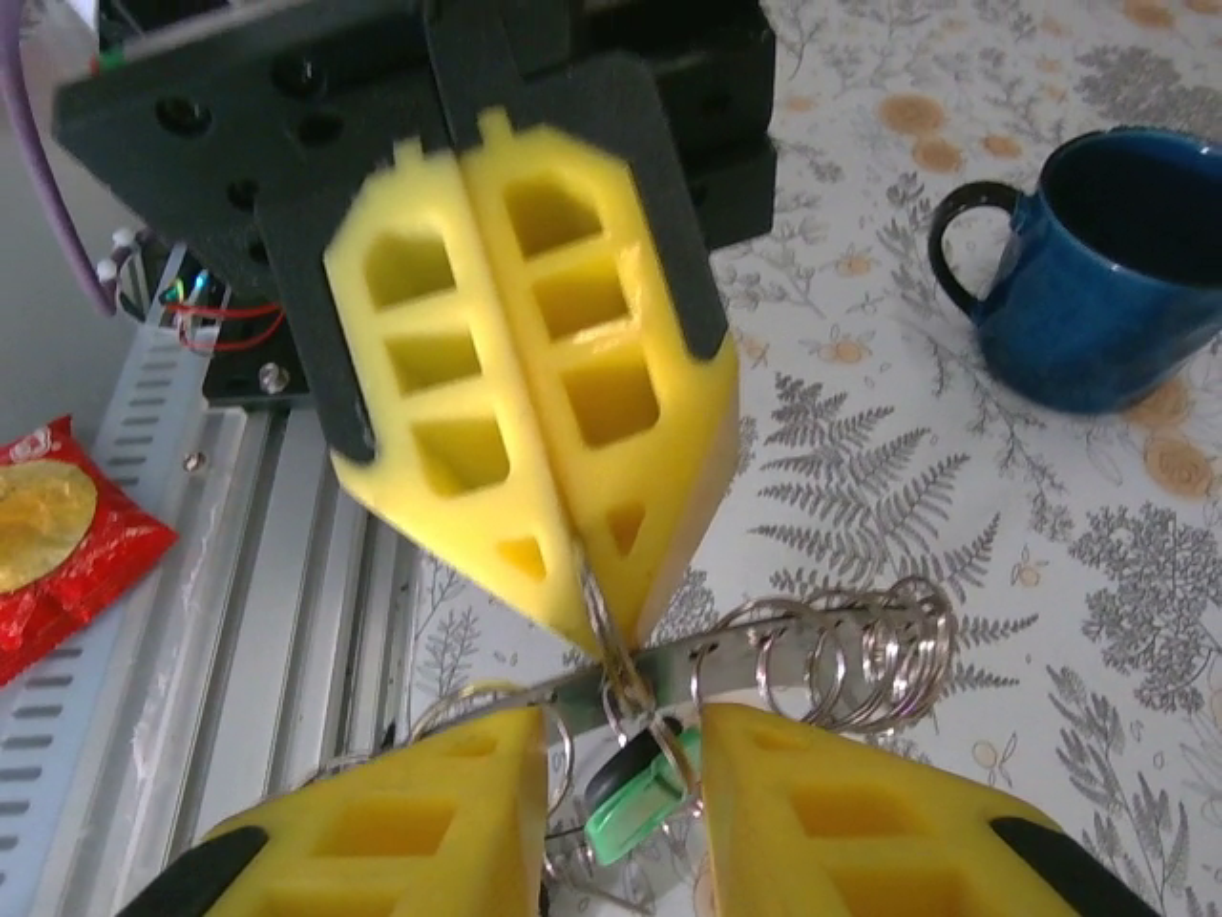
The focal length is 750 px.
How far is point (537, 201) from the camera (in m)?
0.093
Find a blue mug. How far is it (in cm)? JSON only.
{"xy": [1104, 295], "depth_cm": 26.8}
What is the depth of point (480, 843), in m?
0.061
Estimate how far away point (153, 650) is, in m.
0.285
